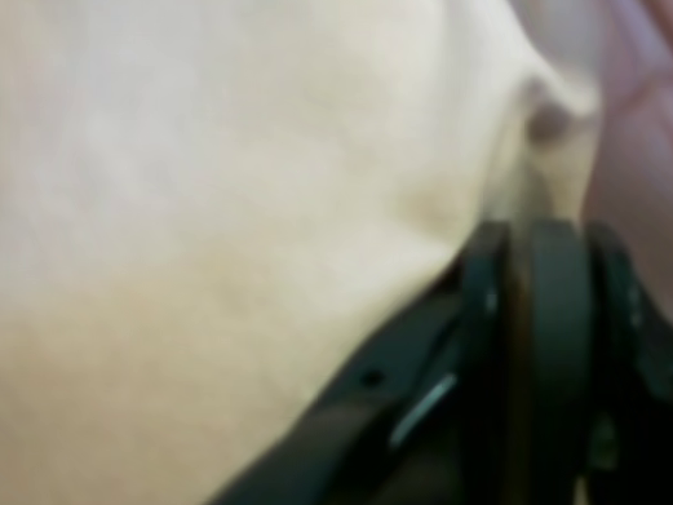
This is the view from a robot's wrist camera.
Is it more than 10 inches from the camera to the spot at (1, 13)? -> No.
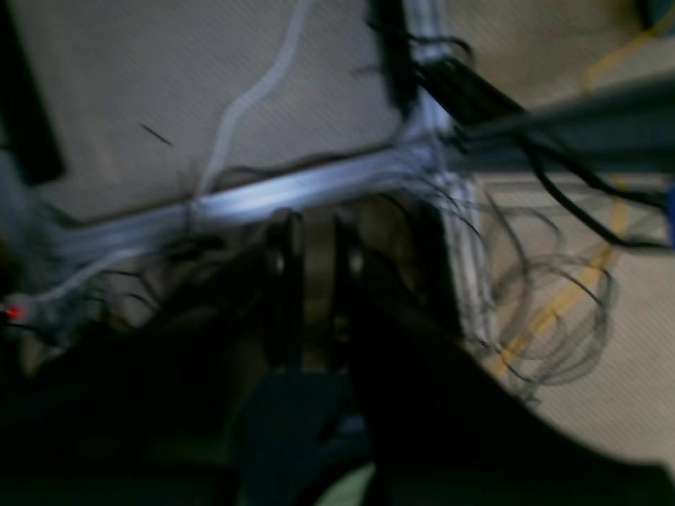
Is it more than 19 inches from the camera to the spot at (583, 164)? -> No.
